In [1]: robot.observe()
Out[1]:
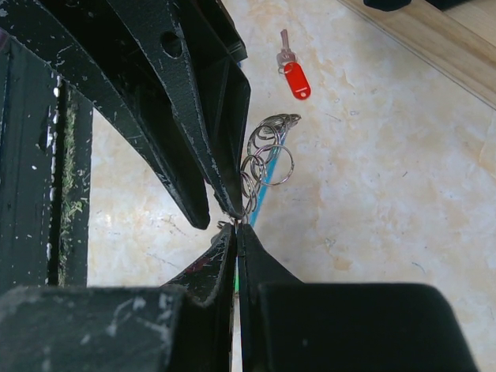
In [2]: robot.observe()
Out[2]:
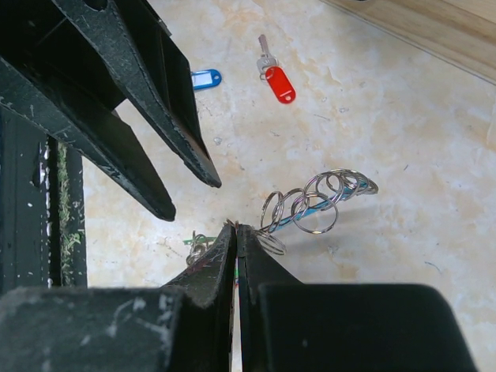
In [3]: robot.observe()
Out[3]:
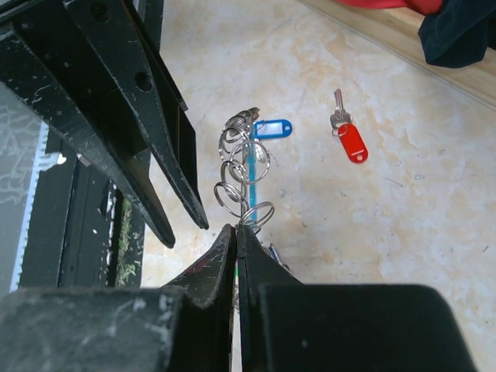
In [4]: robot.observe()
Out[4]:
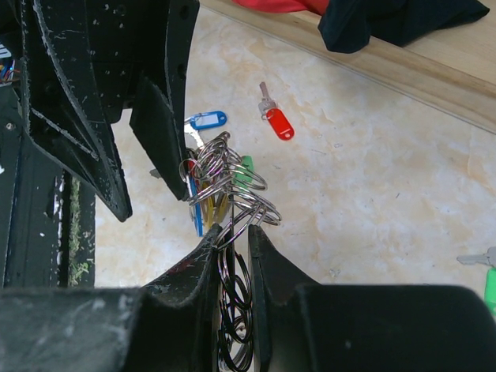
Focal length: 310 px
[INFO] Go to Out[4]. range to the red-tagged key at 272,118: 0.40 meters
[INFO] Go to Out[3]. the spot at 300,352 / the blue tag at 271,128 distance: 0.34 meters
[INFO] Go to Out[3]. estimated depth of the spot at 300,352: 0.04 meters
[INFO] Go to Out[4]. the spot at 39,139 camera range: 0.18 meters
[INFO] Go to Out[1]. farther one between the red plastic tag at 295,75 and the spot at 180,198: the red plastic tag at 295,75
